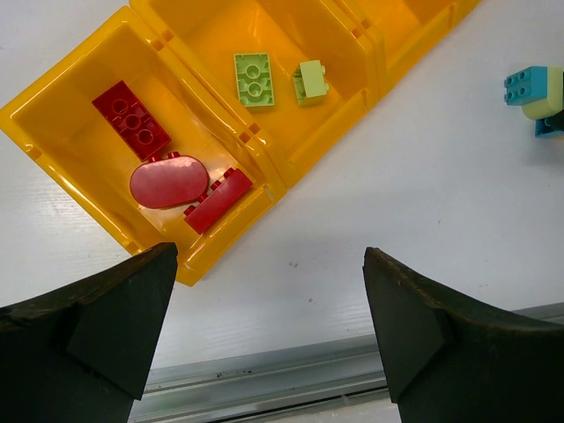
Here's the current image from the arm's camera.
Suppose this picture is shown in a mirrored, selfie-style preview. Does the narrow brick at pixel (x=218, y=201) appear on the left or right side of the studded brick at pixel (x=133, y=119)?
Left.
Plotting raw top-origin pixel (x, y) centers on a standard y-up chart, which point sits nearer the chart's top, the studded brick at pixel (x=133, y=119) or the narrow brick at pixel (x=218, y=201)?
The narrow brick.
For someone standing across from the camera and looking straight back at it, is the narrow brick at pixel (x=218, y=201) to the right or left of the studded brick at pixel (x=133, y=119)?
Left.
